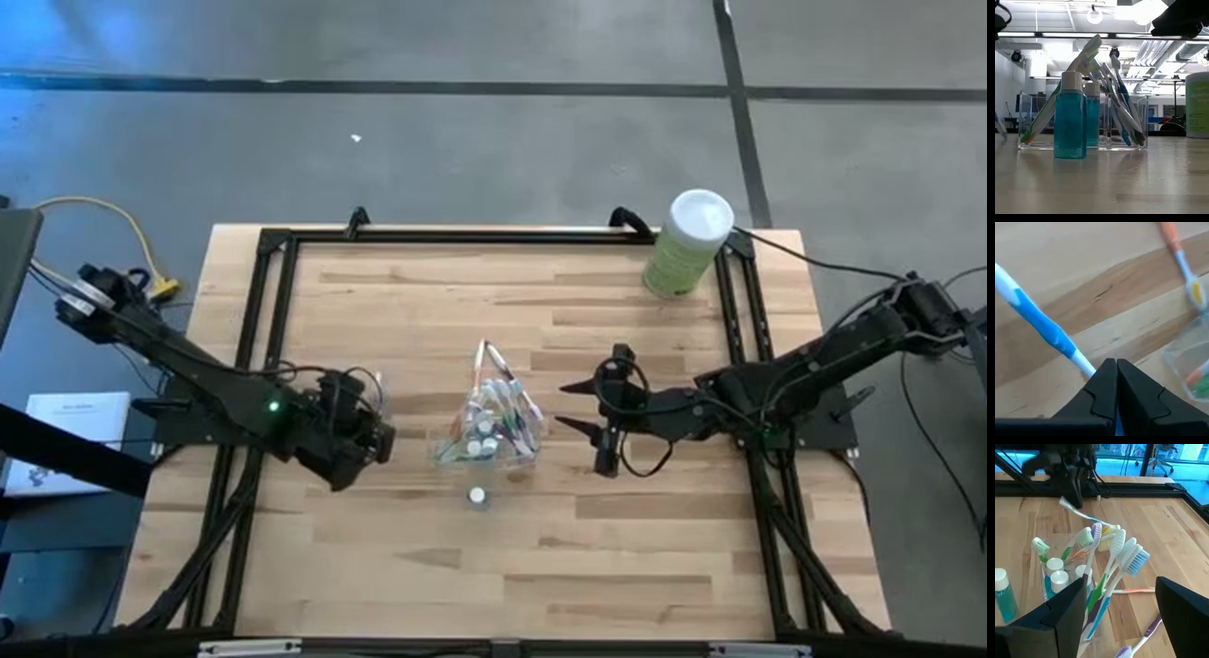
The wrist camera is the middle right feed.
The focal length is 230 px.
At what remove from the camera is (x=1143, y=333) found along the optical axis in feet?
0.697

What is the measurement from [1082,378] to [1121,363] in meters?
0.095

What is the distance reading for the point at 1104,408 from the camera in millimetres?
61

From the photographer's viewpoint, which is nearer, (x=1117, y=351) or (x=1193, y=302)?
(x=1117, y=351)

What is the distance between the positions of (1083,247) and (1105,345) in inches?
3.61

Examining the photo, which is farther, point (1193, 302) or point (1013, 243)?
point (1193, 302)

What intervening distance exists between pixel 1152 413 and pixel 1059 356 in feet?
0.432

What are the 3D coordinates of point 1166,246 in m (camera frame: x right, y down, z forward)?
(0.067, -0.085, 0.244)

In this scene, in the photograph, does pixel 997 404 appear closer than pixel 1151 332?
Yes

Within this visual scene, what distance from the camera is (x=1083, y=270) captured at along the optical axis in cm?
20.7

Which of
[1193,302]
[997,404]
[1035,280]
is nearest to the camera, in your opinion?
[997,404]

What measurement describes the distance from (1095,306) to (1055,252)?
5.9 centimetres

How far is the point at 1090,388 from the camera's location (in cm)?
7.3

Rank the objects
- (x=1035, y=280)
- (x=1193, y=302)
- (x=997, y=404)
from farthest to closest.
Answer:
(x=1193, y=302)
(x=1035, y=280)
(x=997, y=404)

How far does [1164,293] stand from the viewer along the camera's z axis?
0.755 ft

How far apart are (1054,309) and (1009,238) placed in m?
0.071

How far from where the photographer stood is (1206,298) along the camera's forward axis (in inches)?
9.70

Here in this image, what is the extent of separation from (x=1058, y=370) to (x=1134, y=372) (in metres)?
0.106

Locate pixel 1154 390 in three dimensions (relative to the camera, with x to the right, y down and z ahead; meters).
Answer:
(0.016, 0.019, 0.072)

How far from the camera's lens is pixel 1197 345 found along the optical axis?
228 millimetres

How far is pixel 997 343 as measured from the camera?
170 mm

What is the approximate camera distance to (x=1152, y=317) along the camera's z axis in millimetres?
219

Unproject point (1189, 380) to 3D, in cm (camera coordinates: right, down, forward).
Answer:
(7.8, 4.6, 21.1)
